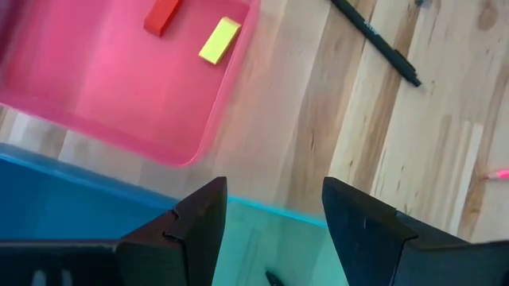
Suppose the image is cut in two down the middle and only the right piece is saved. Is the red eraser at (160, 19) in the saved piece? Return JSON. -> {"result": "no"}
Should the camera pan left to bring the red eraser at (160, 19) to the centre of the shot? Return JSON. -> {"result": "yes"}
